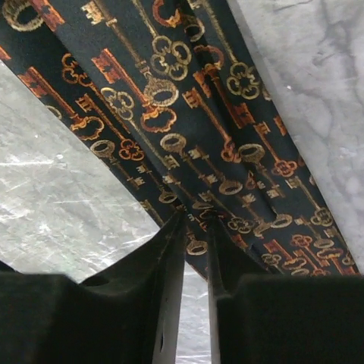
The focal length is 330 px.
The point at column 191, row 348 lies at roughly 28 cm from the camera.
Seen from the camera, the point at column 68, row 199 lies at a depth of 16 cm.
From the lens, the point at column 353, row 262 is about 17 cm away.
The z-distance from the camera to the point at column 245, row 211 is 14 cm.
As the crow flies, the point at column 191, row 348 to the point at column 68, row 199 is 19 cm.
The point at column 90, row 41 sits 9 cm from the camera.
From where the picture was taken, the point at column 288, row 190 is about 13 cm away.
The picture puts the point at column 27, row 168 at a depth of 14 cm.
